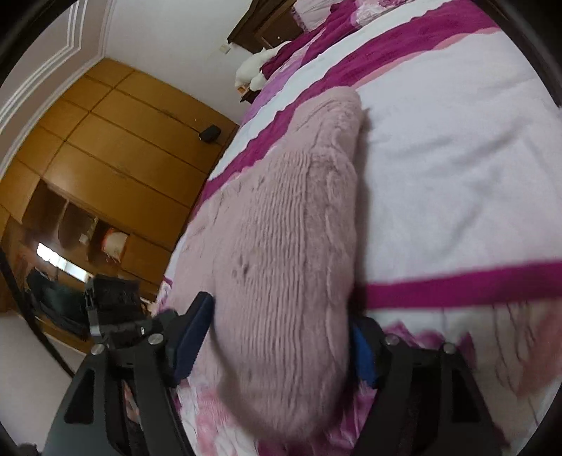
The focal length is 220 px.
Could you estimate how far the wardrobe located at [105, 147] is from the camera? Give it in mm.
1391 millimetres
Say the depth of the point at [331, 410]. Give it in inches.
3 inches
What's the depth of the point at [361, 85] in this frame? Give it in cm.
18 centimetres
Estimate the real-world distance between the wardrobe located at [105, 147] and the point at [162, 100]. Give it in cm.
81 centimetres
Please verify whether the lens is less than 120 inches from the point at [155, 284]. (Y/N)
Y
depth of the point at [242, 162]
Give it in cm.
46 centimetres
